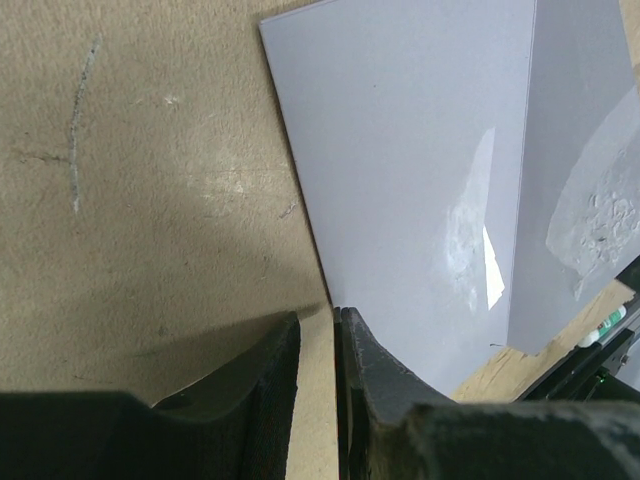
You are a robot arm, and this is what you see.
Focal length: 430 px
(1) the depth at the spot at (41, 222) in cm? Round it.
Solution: ~9 cm.
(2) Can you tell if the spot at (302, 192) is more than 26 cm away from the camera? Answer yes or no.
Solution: No.
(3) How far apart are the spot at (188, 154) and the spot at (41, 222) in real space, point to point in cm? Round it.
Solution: ~3 cm.
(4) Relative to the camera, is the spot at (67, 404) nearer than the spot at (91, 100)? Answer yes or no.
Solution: Yes.
